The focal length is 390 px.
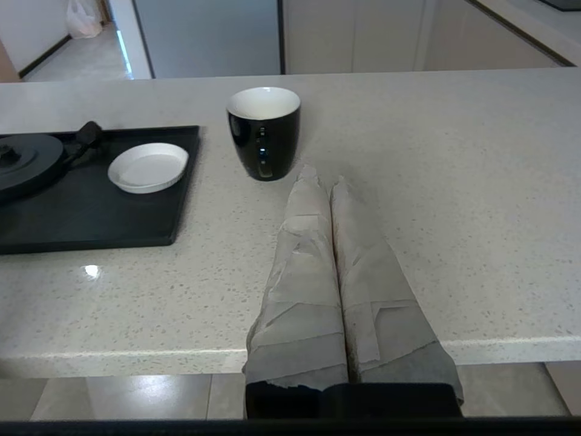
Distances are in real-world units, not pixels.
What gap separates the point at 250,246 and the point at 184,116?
0.309 m

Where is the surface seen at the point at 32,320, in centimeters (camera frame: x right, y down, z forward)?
(-24.1, 9.5, 35.9)

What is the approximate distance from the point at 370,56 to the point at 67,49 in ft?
9.154

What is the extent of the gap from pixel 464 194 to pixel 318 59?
4.914 feet

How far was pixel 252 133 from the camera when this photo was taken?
1.464 ft

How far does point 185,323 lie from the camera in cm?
35.5

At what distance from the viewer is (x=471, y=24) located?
4.379 feet

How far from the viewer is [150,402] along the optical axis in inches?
41.19

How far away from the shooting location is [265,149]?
1.505 ft

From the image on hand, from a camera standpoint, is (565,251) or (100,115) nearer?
(565,251)

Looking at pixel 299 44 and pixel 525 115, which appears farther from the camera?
pixel 299 44

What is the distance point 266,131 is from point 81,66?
3.247 m

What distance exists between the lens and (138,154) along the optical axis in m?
0.526

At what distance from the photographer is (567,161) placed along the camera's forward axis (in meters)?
0.523

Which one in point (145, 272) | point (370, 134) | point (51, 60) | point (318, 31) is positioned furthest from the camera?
point (51, 60)

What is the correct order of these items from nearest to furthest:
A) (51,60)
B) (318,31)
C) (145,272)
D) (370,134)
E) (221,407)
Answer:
(145,272) → (370,134) → (221,407) → (318,31) → (51,60)

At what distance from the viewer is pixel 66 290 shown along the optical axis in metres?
0.381

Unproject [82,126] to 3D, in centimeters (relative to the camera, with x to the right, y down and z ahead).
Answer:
(-32.5, -14.3, 60.5)

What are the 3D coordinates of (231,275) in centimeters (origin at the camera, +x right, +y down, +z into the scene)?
(-5.9, 5.8, 39.0)

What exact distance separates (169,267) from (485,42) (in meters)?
1.311

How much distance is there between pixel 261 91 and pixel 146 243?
24.0cm

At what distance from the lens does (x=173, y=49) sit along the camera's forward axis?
5.119 feet

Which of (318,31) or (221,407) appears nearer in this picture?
(221,407)
